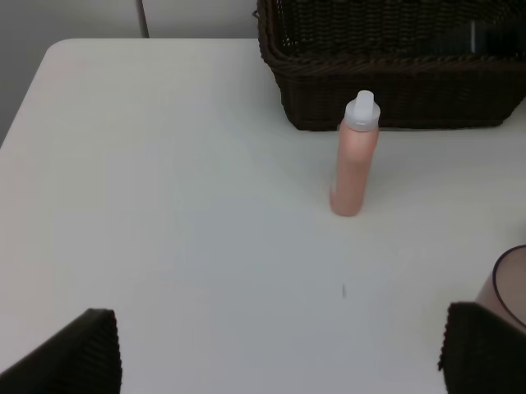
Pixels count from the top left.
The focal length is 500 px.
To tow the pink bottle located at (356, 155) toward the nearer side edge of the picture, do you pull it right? Yes.
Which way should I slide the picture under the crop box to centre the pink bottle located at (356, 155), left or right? Left.
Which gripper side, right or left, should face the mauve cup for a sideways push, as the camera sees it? Right.
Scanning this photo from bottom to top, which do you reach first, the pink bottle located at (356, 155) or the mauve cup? The mauve cup.
